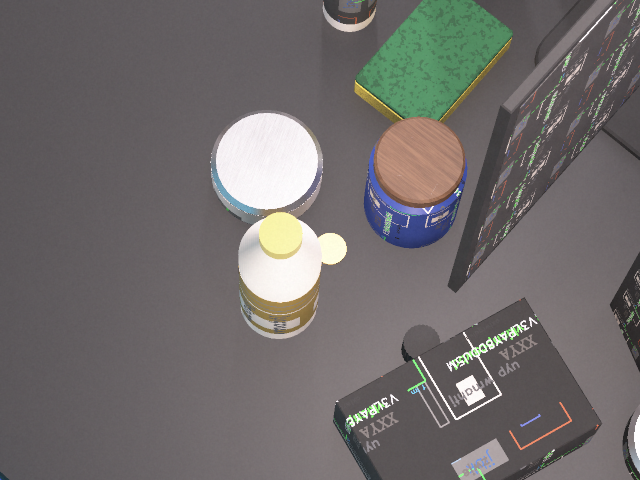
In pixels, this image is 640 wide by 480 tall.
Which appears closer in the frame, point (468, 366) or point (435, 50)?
point (468, 366)

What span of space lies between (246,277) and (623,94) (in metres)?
0.307

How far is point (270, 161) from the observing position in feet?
5.531

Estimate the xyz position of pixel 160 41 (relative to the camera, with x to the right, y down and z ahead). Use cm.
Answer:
(-12.5, -15.6, 174.9)

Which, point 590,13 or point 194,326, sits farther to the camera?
point 194,326

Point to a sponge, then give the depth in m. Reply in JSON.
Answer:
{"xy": [433, 60], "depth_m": 1.719}

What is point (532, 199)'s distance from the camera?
1.608 metres

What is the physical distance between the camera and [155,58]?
174.5cm

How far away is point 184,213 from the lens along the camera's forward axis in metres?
1.709

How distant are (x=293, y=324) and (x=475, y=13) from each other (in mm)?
289

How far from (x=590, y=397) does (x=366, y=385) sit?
0.185m

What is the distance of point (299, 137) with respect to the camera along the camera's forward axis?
1.692 m

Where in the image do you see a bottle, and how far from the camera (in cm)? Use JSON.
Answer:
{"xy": [279, 276], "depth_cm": 155.0}

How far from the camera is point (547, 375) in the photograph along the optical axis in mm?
1608

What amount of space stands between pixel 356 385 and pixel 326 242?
114 millimetres

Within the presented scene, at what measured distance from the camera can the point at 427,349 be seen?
5.432 ft

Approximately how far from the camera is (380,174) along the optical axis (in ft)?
5.267

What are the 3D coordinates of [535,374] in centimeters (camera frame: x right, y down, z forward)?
(15.5, 9.7, 160.8)

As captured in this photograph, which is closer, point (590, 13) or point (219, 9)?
point (590, 13)
